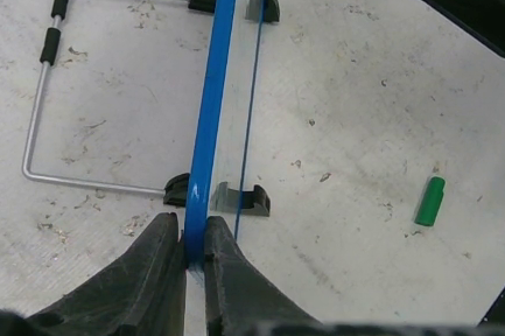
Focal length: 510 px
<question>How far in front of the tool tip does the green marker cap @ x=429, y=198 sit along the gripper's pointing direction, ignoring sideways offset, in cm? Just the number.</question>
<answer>14.9</answer>
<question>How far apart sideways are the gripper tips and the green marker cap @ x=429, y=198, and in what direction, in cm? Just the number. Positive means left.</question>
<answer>-17.4</answer>
